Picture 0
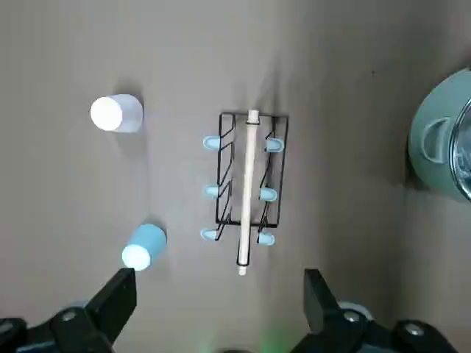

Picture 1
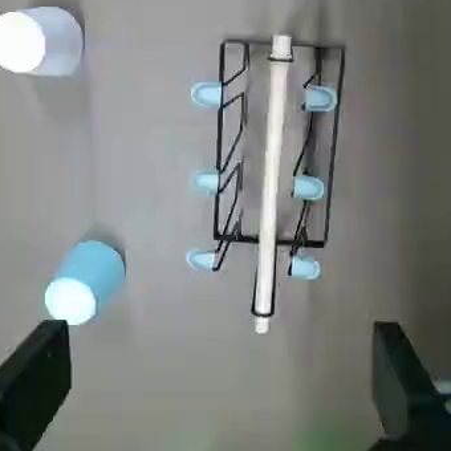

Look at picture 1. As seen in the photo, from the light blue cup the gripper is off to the right.
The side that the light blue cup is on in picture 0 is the left.
